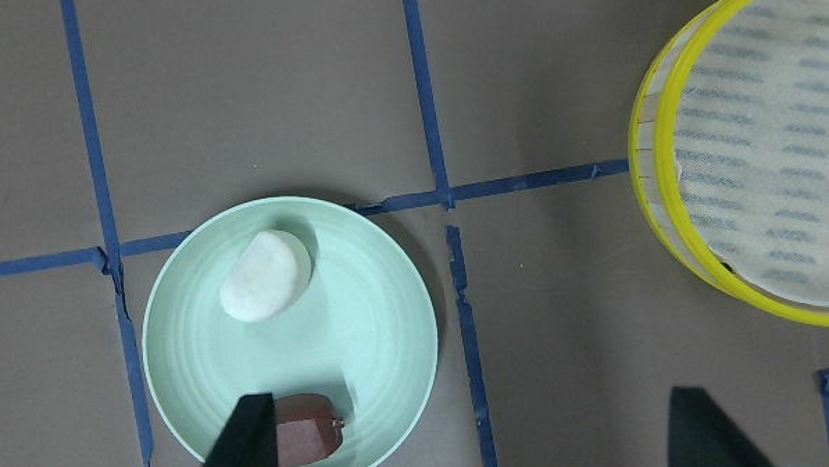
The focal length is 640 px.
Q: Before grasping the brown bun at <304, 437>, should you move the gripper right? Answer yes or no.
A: no
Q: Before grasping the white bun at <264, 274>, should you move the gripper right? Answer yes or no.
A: no
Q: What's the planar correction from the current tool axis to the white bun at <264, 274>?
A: 114 mm left; 34 mm down
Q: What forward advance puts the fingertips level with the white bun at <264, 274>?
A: 254 mm
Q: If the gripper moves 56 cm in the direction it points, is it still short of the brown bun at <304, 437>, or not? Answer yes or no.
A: no
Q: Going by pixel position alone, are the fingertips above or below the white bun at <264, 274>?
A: below
